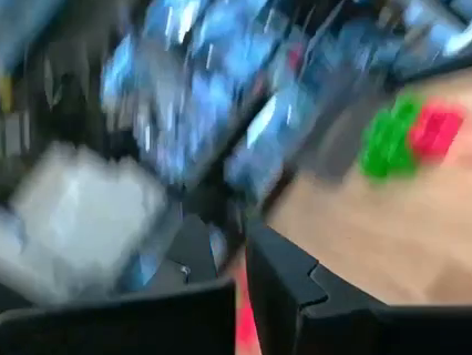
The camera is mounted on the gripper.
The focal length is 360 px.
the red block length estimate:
6.8 centimetres.
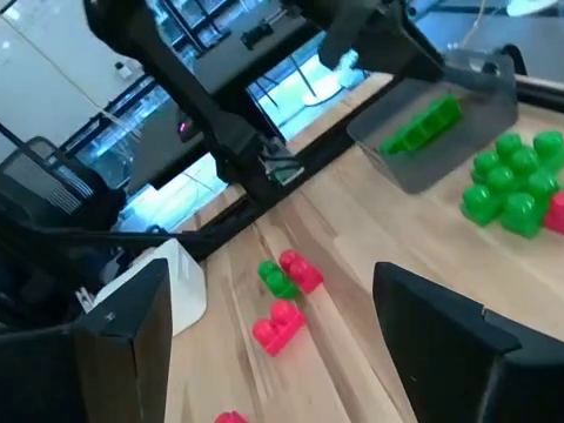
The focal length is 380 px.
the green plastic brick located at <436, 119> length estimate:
11.2 centimetres.
